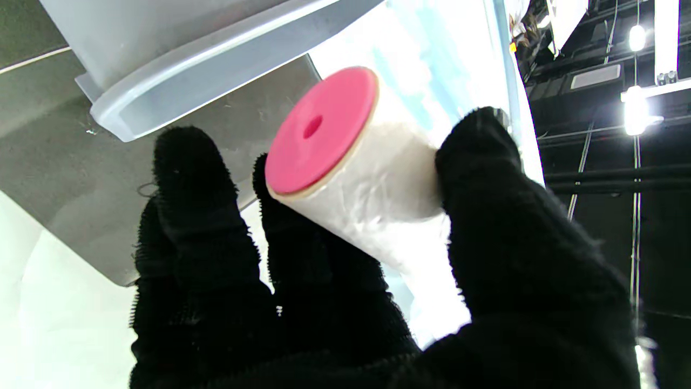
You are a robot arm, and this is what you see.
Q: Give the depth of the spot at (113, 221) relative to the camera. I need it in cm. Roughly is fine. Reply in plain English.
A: 28 cm, roughly.
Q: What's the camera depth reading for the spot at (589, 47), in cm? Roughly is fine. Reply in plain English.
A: It's 417 cm away.
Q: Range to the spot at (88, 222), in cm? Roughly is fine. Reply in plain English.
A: Roughly 26 cm from the viewpoint.
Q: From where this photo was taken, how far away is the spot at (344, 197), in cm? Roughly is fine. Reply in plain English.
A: About 8 cm.
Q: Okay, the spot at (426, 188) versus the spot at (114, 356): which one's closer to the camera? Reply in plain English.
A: It looks like the spot at (426, 188) is nearer.
